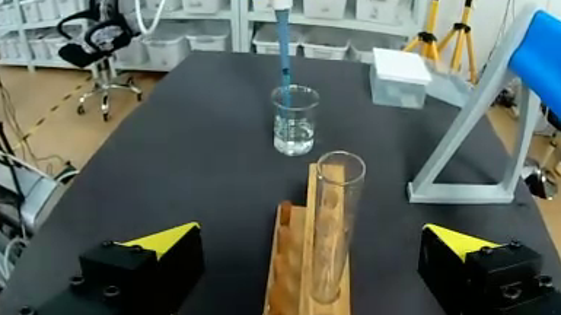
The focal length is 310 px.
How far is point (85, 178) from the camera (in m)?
0.355
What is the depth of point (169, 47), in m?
1.940
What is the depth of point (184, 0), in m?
1.742
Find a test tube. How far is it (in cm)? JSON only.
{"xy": [341, 169], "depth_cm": 13.2}
